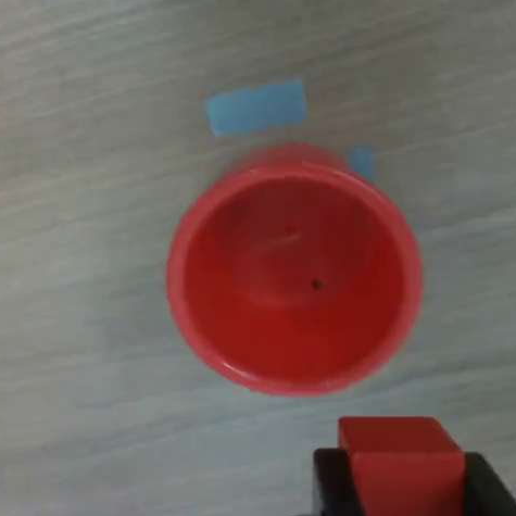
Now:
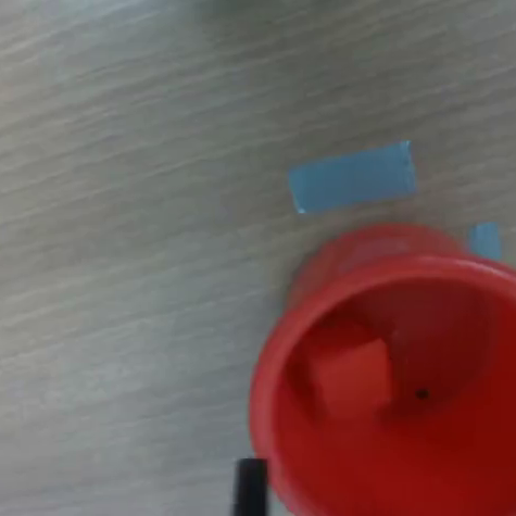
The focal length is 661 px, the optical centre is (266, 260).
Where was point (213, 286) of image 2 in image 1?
[146, 193]
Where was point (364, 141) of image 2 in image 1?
[266, 77]
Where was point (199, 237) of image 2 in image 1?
[134, 152]
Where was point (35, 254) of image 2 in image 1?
[0, 163]
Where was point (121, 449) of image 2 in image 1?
[72, 328]
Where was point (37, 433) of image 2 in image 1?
[3, 314]
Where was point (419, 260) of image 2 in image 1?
[282, 159]
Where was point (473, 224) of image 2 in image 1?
[352, 147]
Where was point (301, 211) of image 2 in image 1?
[217, 133]
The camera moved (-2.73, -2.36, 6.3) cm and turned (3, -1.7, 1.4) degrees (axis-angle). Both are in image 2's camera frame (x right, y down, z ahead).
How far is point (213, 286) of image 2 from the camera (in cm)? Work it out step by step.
Same point in image 1: (146, 193)
Lens distortion: small
Without the rotation = (146, 193) rotated by (-3, 1.7, -1.4) degrees = (165, 231)
Parallax in y = 231 - 286 = -55 px
Pixels from centre = 231 - 260 = -29 px
Depth = (focal length · move down - pixels from centre · move ahead) / parallax = (661 · (-2.36) - (-29) · 6.3) / (-55) = (-1559.96 - (-182.7)) / (-55) = -1377.26 / (-55) = 25.0 cm
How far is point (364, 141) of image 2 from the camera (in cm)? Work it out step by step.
Same point in image 1: (266, 77)
Lens distortion: small
Without the rotation = (266, 77) rotated by (-3, 1.7, -1.4) degrees = (281, 114)
Parallax in x = 281 - 364 = -83 px
Pixels from centre = 281 - 266 = 15 px
Depth = (focal length · move right - pixels from centre · move ahead) / parallax = (661 · (-2.73) - 15 · 6.3) / (-83) = (-1804.53 - 94.5) / (-83) = -1899.03 / (-83) = 22.9 cm
